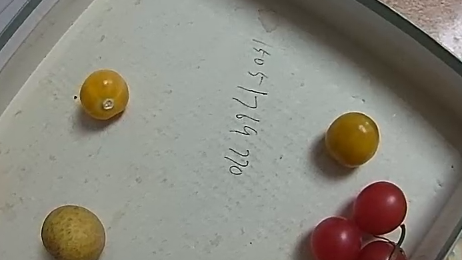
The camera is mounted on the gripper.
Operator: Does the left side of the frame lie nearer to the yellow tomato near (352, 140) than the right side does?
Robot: no
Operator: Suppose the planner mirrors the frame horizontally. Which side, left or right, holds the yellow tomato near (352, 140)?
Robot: left
